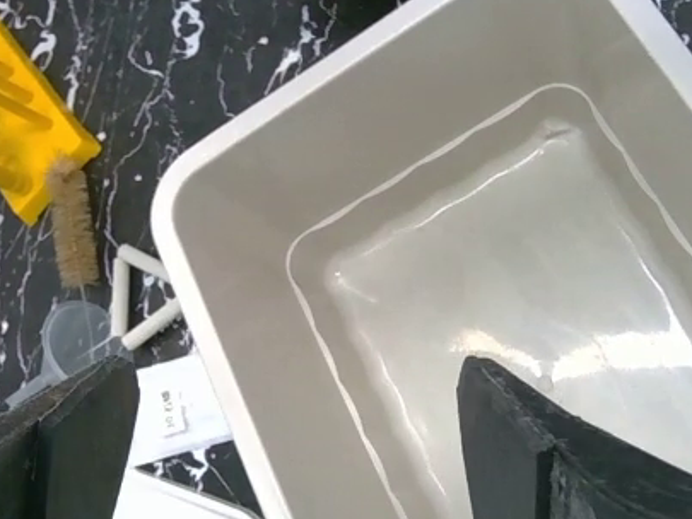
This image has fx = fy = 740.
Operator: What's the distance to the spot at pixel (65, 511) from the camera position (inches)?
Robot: 4.2
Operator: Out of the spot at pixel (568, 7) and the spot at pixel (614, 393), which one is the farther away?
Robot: spot at pixel (614, 393)
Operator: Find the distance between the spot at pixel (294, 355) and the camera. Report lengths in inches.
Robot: 14.1
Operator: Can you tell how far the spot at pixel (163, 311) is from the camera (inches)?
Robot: 18.5
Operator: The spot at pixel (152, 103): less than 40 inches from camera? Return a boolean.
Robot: True
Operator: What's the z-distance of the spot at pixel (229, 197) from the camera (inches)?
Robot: 13.5
